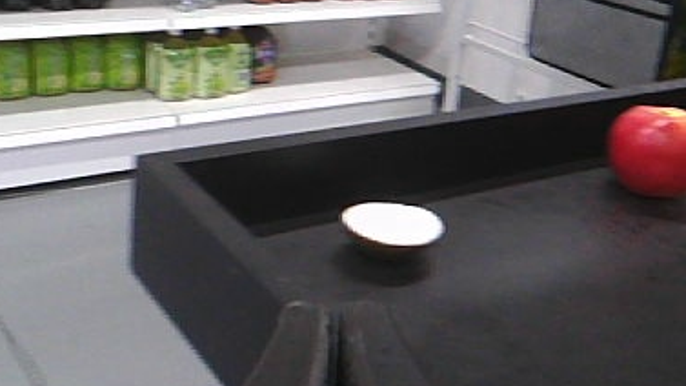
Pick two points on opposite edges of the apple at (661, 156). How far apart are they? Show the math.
Physical size: about 9.0 cm
Edges: (661, 106), (661, 197)
Apparent size = 197 - 106 = 91 px
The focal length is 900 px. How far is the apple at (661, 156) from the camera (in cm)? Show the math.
Depth = focal length * physical size / apparent size = 900 * 9.0 / 91 = 89.0 cm
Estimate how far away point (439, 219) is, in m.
0.81
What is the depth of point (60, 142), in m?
2.39
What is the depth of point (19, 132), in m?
2.34
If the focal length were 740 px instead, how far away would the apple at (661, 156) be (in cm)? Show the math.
Depth = focal length * physical size / apparent size = 740 * 9.0 / 91 = 73.2 cm
